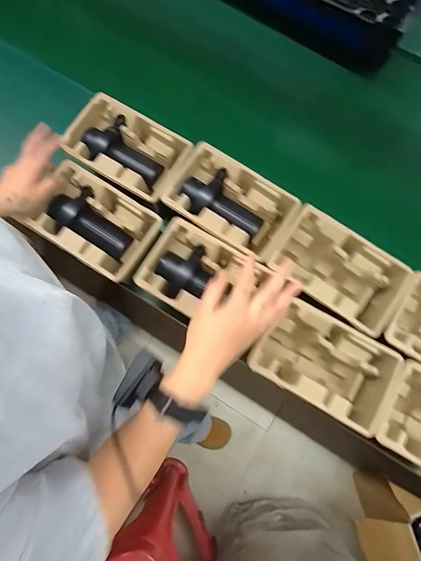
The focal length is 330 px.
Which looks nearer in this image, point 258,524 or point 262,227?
point 262,227

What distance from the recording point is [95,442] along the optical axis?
16.90 inches

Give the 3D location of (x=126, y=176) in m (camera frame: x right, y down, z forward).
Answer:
(-0.158, -0.196, 0.627)

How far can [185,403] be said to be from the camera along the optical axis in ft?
1.233

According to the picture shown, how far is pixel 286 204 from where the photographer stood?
625 mm

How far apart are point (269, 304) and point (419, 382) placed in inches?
13.81

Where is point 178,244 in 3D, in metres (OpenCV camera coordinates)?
(-0.063, -0.069, 0.651)

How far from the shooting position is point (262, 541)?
101.1 centimetres

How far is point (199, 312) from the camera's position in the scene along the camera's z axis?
0.411 metres

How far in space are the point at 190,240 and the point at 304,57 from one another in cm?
59.4

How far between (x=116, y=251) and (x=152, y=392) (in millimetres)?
325

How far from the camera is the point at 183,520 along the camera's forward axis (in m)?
1.229

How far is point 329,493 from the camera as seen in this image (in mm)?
1301

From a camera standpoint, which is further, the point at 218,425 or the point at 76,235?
the point at 218,425

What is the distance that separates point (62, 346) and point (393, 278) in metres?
0.568

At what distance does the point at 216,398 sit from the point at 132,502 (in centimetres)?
106.0

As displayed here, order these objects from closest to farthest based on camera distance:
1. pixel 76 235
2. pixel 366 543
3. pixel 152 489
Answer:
pixel 76 235 < pixel 366 543 < pixel 152 489

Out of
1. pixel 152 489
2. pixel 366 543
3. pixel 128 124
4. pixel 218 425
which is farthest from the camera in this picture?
pixel 218 425

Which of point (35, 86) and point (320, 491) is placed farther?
point (320, 491)

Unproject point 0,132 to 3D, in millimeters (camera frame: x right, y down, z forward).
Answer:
(-523, -367, 830)

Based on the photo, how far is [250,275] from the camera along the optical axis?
0.418 m

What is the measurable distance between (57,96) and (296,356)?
82.2cm

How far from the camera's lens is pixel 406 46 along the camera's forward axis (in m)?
0.814
